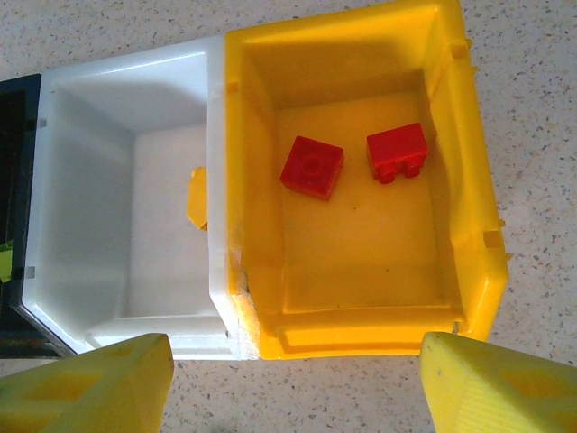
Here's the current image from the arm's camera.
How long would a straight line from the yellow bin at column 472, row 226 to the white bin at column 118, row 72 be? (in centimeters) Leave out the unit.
21.1
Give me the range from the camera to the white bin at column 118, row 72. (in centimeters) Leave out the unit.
20.9
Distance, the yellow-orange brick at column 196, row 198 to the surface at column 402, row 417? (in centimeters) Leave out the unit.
18.6
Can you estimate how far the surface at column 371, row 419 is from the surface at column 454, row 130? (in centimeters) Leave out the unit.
17.5
